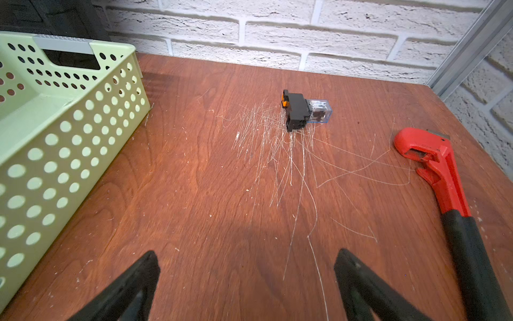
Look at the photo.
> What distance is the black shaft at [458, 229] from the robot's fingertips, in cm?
Around 20.7 cm to the black shaft at [458, 229].
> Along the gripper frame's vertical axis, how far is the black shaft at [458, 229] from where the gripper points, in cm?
It's 4.2 cm down.
